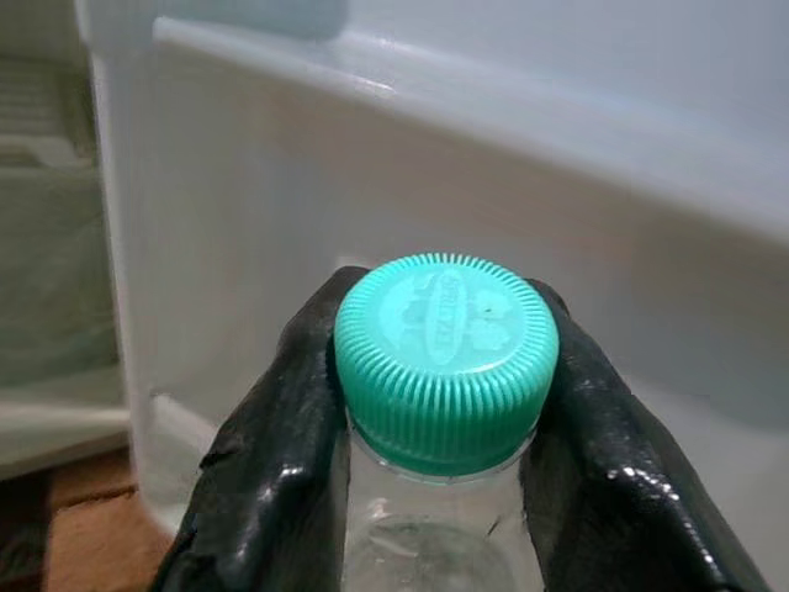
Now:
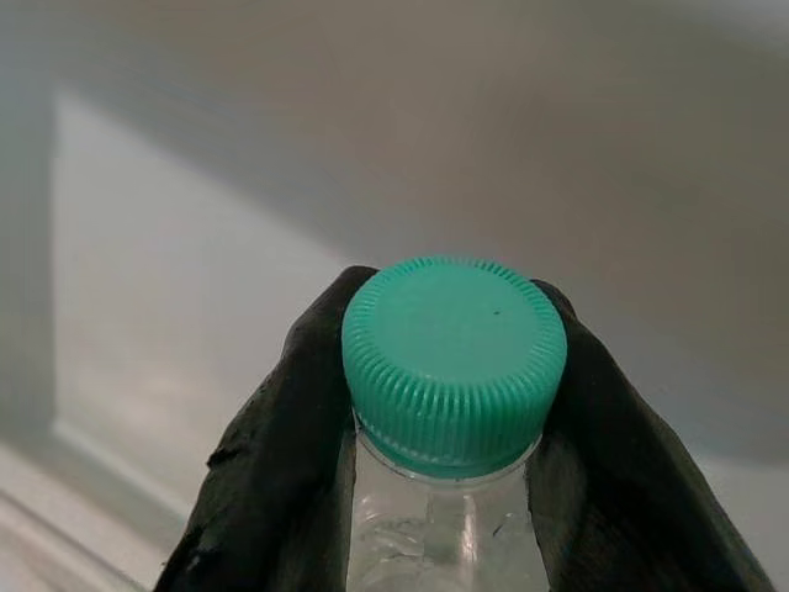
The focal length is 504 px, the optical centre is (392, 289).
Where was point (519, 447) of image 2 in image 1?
on the gripper
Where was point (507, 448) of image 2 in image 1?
on the gripper
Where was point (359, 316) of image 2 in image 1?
moved
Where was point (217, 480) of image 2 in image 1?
on the gripper
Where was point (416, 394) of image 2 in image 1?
moved
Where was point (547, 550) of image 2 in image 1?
on the gripper
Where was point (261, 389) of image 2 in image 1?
on the gripper
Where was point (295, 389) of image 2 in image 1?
on the gripper
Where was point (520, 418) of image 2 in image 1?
on the gripper
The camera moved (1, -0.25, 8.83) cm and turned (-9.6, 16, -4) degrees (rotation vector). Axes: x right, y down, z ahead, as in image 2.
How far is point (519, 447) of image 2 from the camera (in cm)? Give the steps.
Same point in image 1: it moves with the camera, so can't triangulate
Depth by eye ≈ 6.8 cm
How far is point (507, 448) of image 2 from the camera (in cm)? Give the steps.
Same point in image 1: it moves with the camera, so can't triangulate
Depth by eye ≈ 6.7 cm
